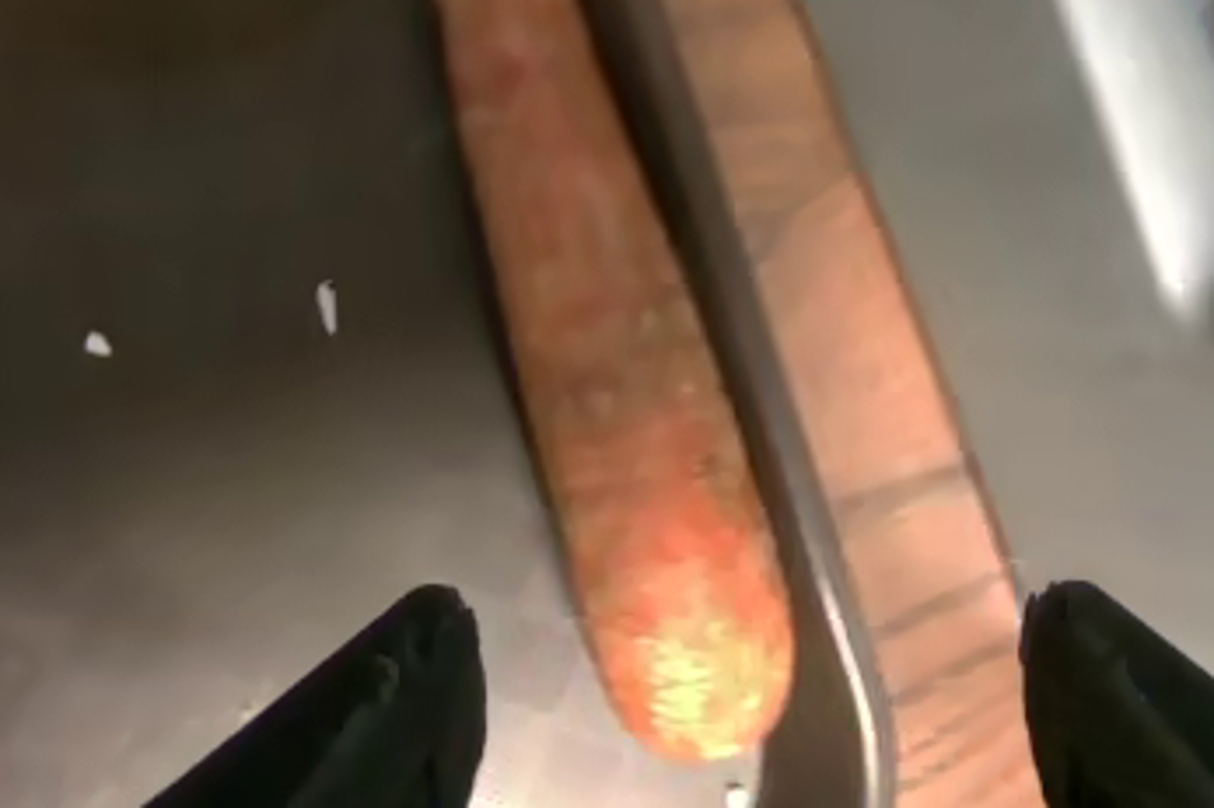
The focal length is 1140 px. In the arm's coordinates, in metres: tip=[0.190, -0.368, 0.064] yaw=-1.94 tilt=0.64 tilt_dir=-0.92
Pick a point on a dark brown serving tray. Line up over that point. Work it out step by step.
Dark brown serving tray: at (33, 138)
Spot straight below the gripper: (595, 545)
Gap right in the image ≈ -0.067 m
Gap up in the image ≈ 0.049 m
Image right, in the arm's axes = (cos(yaw), sin(yaw)) = (cos(-1.94), sin(-1.94)) = (-0.361, -0.933)
Image up, in the arm's axes = (-sin(yaw), cos(yaw)) = (0.933, -0.361)
Move = gap right × image right + gap up × image up = -0.067 × (-0.361, -0.933) + 0.049 × (0.933, -0.361) = (0.070, 0.045) m
Target = tip + move = (0.190, -0.368) + (0.070, 0.045) = (0.260, -0.323) m
Length of the move = √(0.070² + 0.045²) = 0.083 m
Lined up before moving (within 0.02 m)? 0.083 ≥ 0.02, so no
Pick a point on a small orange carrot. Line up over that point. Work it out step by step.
Small orange carrot: at (613, 417)
Spot straight below the gripper: (595, 545)
Gap right in the image ≈ 0.001 m
Gap up in the image ≈ 0.016 m
Image right, in the arm's axes = (cos(yaw), sin(yaw)) = (cos(-1.94), sin(-1.94)) = (-0.361, -0.933)
Image up, in the arm's axes = (-sin(yaw), cos(yaw)) = (0.933, -0.361)
Move = gap right × image right + gap up × image up = 0.001 × (-0.361, -0.933) + 0.016 × (0.933, -0.361) = (0.015, -0.007) m
Target = tip + move = (0.190, -0.368) + (0.015, -0.007) = (0.205, -0.375) m
Length of the move = √(0.015² + (-0.007)²) = 0.017 m
Lined up before moving (within 0.02 m)? 0.017 < 0.02, so yes
